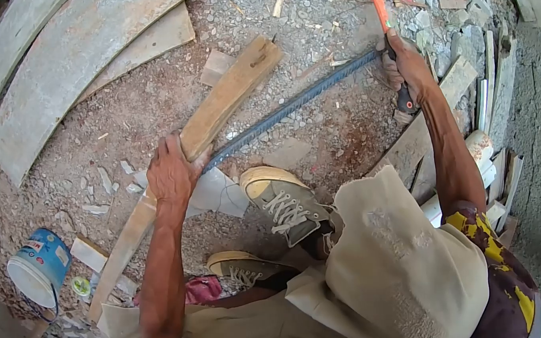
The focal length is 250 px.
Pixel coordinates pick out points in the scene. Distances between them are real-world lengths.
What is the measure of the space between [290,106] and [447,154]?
28.9cm

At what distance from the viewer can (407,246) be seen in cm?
14.6

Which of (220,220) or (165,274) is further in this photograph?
(220,220)

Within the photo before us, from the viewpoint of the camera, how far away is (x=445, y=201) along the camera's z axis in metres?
0.313

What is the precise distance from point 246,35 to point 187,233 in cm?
48.1

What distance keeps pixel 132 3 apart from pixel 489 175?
91.1 centimetres

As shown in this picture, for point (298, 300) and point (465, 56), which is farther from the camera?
point (465, 56)

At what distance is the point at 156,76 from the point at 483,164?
0.781m

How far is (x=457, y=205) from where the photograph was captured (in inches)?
11.54

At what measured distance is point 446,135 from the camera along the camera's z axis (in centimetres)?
30.7

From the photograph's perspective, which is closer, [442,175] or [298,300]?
[298,300]

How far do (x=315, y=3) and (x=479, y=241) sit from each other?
19.14 inches

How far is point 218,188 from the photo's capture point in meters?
0.520

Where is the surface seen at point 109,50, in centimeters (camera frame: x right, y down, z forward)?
(-27.9, -20.3, 31.7)

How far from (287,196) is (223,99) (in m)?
0.237

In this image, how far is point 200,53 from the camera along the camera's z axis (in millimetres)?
395

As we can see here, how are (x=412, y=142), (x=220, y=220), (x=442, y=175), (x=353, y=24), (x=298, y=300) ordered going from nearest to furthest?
(x=298, y=300)
(x=442, y=175)
(x=353, y=24)
(x=412, y=142)
(x=220, y=220)

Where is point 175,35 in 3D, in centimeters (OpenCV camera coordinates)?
(-16.4, -22.8, 35.2)

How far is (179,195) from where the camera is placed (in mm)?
400

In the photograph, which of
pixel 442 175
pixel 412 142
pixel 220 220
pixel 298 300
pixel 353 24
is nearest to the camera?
pixel 298 300

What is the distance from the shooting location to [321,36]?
0.425 m

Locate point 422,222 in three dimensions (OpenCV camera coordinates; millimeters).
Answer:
(110, 39, 150)

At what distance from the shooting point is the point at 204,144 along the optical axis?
0.410m
